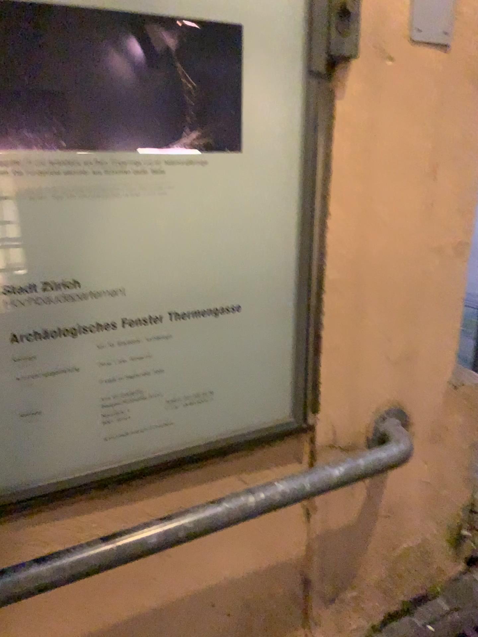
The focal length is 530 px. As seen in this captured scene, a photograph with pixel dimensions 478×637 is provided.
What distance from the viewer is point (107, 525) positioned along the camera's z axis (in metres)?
0.77

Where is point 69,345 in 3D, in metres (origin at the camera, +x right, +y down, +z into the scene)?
(-0.22, 0.04, 0.68)

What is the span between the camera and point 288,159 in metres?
0.75

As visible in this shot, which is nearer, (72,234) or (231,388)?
(72,234)

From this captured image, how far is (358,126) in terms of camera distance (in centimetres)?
78

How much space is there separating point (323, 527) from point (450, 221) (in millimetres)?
603

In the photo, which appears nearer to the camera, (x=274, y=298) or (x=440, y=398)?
(x=274, y=298)

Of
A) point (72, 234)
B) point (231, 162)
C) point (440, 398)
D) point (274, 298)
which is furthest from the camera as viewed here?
point (440, 398)

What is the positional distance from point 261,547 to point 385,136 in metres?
0.72

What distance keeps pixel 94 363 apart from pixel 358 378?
18.1 inches

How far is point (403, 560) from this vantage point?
112 cm

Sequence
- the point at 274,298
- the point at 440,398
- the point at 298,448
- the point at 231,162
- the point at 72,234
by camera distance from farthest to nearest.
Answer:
1. the point at 440,398
2. the point at 298,448
3. the point at 274,298
4. the point at 231,162
5. the point at 72,234

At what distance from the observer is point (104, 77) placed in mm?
828

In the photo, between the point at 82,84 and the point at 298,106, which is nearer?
the point at 298,106

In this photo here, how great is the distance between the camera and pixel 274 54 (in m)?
0.70

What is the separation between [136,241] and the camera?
0.68 m

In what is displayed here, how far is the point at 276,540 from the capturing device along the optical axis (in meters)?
0.95

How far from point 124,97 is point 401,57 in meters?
0.43

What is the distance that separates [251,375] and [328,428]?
20cm

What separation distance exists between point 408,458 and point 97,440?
23.5 inches

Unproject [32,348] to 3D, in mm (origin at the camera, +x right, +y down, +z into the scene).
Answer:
(-256, 46, 661)

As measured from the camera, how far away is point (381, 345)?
0.93 m

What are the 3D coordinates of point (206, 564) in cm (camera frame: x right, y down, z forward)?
(-5, 42, 89)
